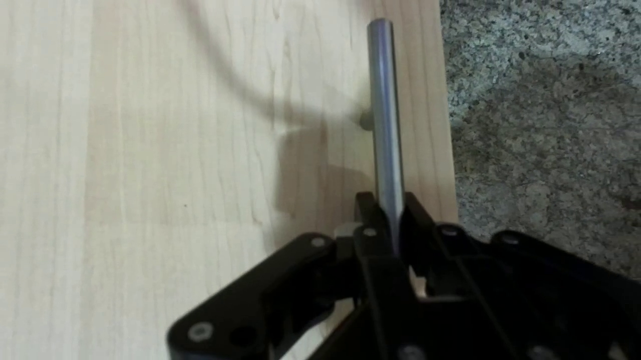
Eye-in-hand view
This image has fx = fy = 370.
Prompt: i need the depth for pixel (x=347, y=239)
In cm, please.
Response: Around 13.0 centimeters.

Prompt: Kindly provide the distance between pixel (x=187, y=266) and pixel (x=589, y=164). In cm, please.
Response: Around 59.4 centimeters.

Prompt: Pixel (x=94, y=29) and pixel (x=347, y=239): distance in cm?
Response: Around 15.9 centimeters.

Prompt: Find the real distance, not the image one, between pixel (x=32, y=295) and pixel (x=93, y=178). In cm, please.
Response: Around 5.5 centimeters.

